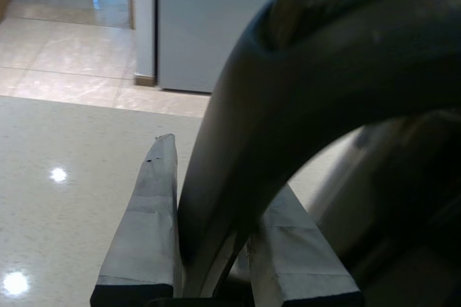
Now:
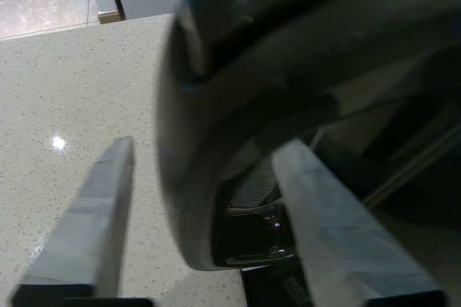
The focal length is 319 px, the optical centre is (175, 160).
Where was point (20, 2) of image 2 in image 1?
[69, 45]
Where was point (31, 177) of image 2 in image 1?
[85, 225]
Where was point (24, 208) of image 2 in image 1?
[75, 250]
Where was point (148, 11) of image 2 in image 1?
[181, 83]
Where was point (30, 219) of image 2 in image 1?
[78, 260]
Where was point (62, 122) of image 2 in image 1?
[117, 186]
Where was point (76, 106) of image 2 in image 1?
[130, 176]
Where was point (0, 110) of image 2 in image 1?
[68, 162]
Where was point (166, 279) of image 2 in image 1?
out of view
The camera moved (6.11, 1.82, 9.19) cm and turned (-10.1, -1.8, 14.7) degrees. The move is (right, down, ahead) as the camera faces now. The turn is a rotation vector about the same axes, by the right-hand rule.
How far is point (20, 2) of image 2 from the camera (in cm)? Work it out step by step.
Same point in image 1: (69, 45)
Lens distortion: small
Without the rotation = (69, 45) rotated by (10.1, 1.8, -14.7) degrees = (38, 12)
Parallax in x = 38 - 20 = 18 px
Pixels from centre = 38 - 175 = -137 px
Depth = (focal length · move right - pixels from centre · move ahead) / parallax = (319 · 6.11 - (-137) · 9.19) / 18 = (1949.09 - (-1259.03)) / 18 = 3208.12 / 18 = 178.2 cm
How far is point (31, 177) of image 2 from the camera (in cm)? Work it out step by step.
Same point in image 1: (85, 225)
Lens distortion: small
Without the rotation = (85, 225) rotated by (10.1, 1.8, -14.7) degrees = (109, 187)
Parallax in x = 109 - 31 = 78 px
Pixels from centre = 109 - 175 = -66 px
Depth = (focal length · move right - pixels from centre · move ahead) / parallax = (319 · 6.11 - (-66) · 9.19) / 78 = (1949.09 - (-606.54)) / 78 = 2555.63 / 78 = 32.8 cm
